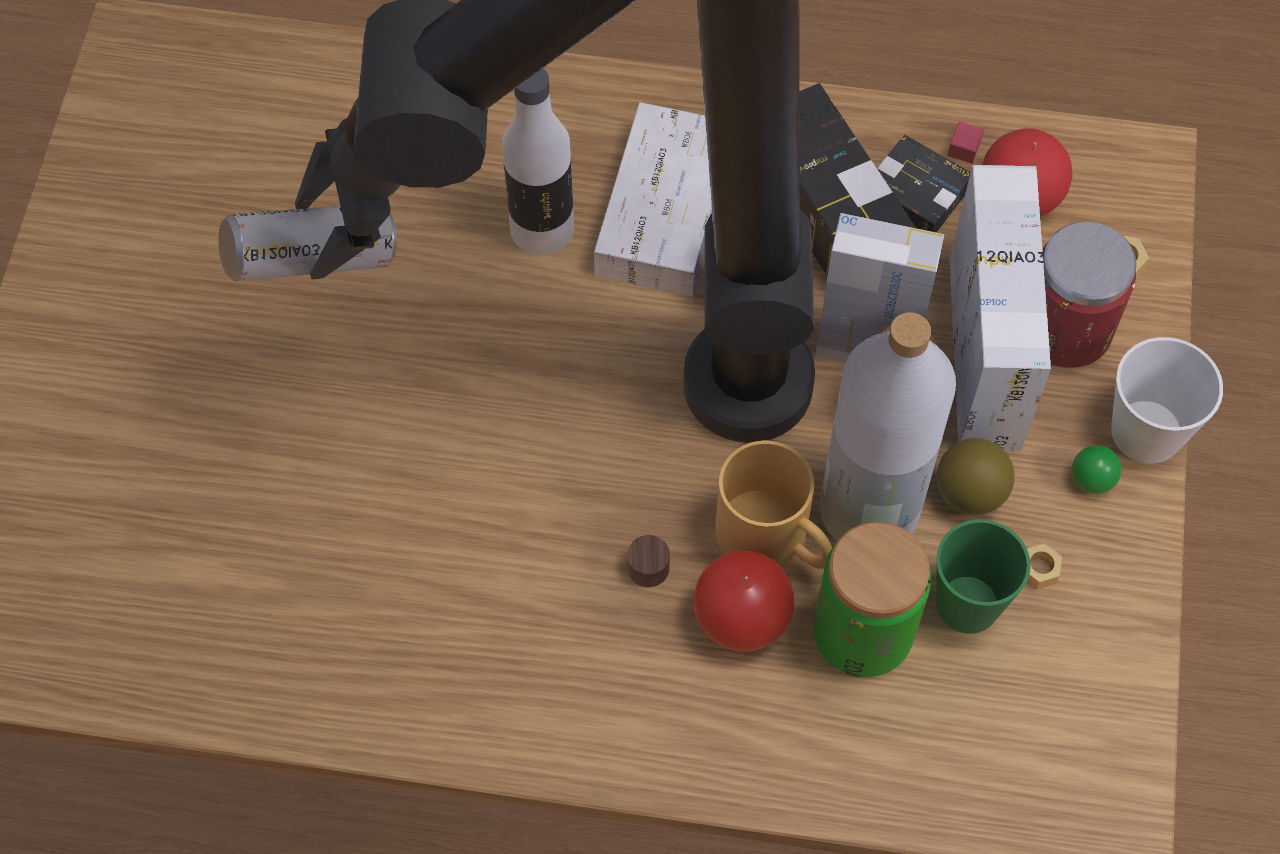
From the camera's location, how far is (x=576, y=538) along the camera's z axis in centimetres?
181.6

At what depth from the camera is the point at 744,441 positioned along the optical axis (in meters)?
1.853

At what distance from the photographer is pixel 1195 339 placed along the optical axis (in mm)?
2983

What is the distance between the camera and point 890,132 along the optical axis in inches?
79.23

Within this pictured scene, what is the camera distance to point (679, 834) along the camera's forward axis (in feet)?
8.698

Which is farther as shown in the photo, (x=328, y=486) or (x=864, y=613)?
(x=328, y=486)

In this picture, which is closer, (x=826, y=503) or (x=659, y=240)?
(x=826, y=503)

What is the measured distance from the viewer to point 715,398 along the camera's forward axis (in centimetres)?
183.9

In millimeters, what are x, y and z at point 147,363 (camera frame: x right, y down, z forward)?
(-447, -58, 1895)

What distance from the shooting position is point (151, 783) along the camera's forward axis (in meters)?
2.681

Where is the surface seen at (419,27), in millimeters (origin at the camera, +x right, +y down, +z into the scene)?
(-148, -268, 1403)

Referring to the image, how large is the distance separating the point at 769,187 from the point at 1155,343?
0.450 metres

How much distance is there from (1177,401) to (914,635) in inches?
13.47

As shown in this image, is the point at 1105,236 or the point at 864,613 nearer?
the point at 864,613

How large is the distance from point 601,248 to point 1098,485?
0.490m

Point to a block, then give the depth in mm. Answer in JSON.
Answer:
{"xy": [965, 142], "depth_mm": 1981}

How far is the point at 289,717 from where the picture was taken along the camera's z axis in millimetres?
1741

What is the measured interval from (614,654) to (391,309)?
396mm
